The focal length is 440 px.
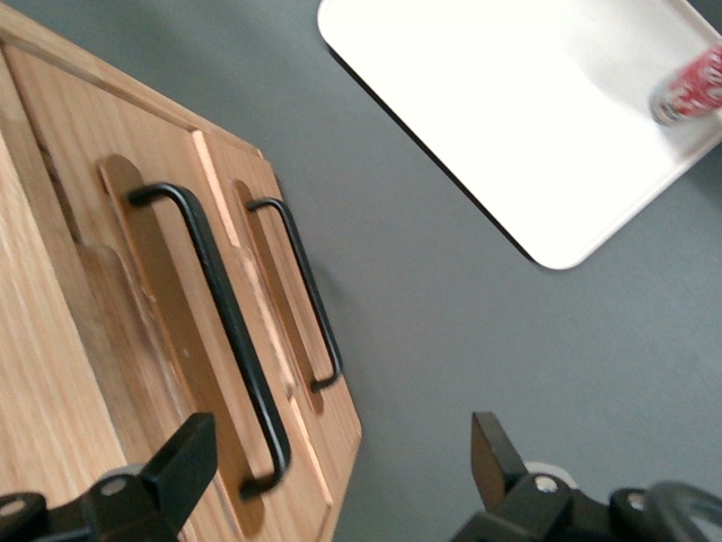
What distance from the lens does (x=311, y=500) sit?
12.46 inches

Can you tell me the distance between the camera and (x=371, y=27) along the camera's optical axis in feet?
1.495

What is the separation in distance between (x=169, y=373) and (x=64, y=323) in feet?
0.196

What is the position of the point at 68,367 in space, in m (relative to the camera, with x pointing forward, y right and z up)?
(0.169, -0.117, -0.038)

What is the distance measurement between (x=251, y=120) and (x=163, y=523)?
46.6 centimetres

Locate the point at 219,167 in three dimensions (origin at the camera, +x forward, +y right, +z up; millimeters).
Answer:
(341, -115, 82)

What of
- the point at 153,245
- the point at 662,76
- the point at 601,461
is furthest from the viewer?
the point at 601,461

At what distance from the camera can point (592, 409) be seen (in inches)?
18.63

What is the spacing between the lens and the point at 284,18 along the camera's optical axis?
1.537ft

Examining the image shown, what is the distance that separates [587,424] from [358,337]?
270mm

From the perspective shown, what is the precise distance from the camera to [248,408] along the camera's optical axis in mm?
269

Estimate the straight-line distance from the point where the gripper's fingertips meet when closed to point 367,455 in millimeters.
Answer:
394

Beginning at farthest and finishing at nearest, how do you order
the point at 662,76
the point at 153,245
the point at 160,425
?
the point at 662,76
the point at 153,245
the point at 160,425

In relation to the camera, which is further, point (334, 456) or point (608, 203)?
point (608, 203)

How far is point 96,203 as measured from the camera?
205 millimetres

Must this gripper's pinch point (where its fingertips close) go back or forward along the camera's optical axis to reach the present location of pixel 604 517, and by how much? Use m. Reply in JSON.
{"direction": "back", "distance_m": 0.063}

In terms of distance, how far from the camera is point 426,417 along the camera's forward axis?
499mm

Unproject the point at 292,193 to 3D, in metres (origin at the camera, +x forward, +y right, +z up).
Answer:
(0.491, -0.083, 0.088)

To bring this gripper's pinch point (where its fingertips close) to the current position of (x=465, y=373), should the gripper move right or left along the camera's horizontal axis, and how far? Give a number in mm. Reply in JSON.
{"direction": "right", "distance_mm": 121}

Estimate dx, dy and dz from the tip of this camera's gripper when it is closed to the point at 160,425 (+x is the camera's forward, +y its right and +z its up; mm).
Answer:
(42, -84, -17)

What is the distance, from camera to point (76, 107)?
8.46 inches

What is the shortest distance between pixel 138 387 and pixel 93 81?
170 millimetres

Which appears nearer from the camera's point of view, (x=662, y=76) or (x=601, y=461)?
(x=662, y=76)

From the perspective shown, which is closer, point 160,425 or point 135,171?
point 160,425

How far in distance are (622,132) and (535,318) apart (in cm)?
21.0

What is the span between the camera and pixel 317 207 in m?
0.489

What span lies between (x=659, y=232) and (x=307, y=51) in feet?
1.371
